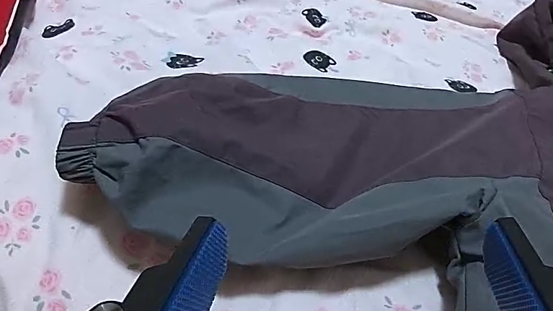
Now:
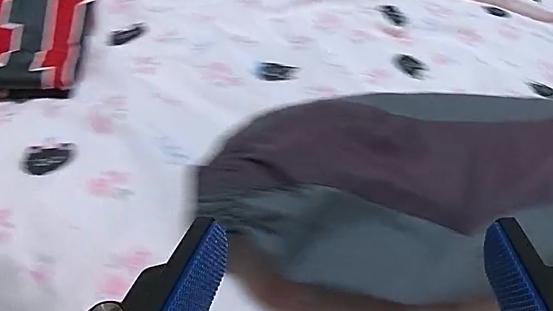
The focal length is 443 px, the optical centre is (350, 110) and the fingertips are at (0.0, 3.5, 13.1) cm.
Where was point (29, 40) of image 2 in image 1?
out of view
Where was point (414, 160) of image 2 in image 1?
[286, 133]
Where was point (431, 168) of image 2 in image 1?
[304, 142]
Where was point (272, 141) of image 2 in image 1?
[137, 102]
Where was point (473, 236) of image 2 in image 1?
[336, 209]
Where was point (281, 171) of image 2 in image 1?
[135, 126]
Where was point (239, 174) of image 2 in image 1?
[100, 129]
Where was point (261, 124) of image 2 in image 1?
[137, 91]
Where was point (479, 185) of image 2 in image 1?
[355, 160]
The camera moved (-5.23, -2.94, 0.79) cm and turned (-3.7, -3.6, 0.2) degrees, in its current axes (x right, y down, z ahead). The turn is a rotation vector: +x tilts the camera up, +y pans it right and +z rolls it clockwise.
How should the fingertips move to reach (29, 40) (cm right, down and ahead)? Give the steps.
Same point in image 1: out of view, so can't triangulate
Depth by eye ≈ 24.7 cm
Right of the camera ≈ -22.4 cm
Down from the camera ≈ -4.9 cm
From the fingertips = (right, down, depth) − fingertips = (-22.4, -4.9, 24.7) − (0.0, 3.5, 13.1) = (-22.4, -8.4, 11.6) cm
If I closed now, would that point be between the fingertips? no
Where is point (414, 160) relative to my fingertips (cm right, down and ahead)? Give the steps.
Same point in image 1: (286, 133)
Lens distortion: small
With the camera's turn undone = (286, 133) rotated by (3.7, 3.6, -0.2) degrees = (314, 104)
Shift in x = 314 − 414 = -100 px
Pixels from centre = 314 − 350 = -36 px
Depth = (focal length × move right − pixels from centre × move ahead) ÷ shift = (443 × (-5.23) − (-36) × 0.79) ÷ (-100) = (-2316.89 − (-28.44)) ÷ (-100) = -2288.45 ÷ (-100) = 22.9 cm
Right of the camera = (x − centre x) × depth ÷ focal length = (414 − 350) × 22.9 ÷ 443 = 3.3 cm
Down from the camera = (y − centre y) × depth ÷ focal length = (160 − 110) × 22.9 ÷ 443 = 2.6 cm
From the fingertips = (right, down, depth) − fingertips = (3.3, 2.6, 22.9) − (0.0, 3.5, 13.1) = (3.3, -0.9, 9.8) cm
If I closed now, would that point be between the fingertips? no
